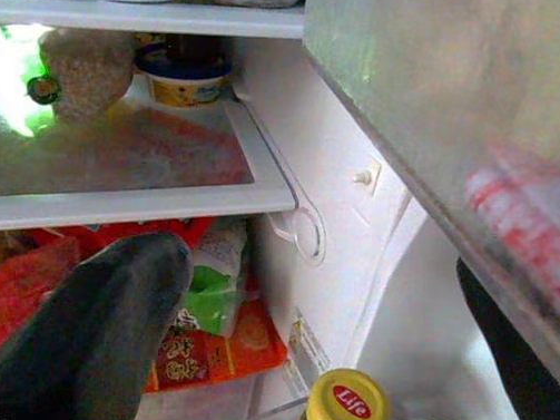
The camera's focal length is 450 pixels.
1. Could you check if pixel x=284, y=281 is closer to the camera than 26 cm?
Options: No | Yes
No
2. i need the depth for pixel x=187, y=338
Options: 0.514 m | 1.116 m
0.514 m
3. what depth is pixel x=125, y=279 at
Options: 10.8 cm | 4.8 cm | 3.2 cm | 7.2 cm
7.2 cm
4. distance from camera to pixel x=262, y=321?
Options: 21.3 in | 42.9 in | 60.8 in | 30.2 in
21.3 in
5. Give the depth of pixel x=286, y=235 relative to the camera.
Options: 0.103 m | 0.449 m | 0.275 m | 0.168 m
0.449 m
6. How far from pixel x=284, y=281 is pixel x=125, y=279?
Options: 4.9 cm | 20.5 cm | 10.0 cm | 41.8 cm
41.8 cm
